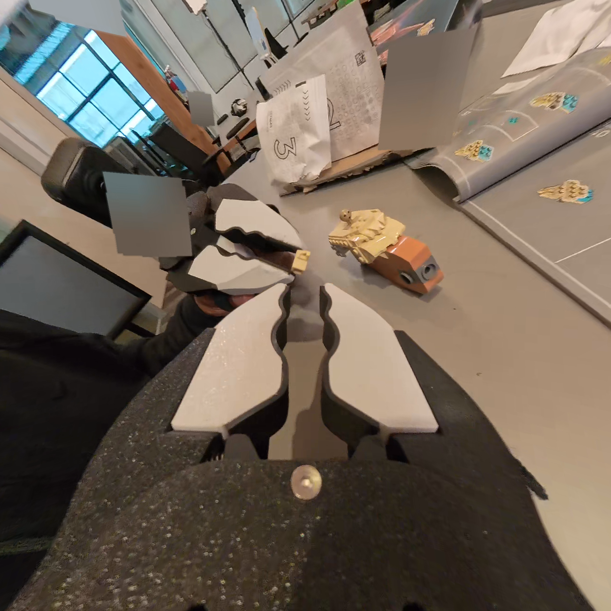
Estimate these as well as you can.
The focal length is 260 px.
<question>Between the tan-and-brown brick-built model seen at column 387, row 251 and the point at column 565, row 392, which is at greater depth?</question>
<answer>tan-and-brown brick-built model seen at column 387, row 251</answer>
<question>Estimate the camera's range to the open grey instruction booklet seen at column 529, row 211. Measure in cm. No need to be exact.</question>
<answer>19</answer>
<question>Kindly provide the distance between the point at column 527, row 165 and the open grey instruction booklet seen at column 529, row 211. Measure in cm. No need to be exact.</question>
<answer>5</answer>
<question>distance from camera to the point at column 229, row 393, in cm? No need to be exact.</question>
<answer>7</answer>
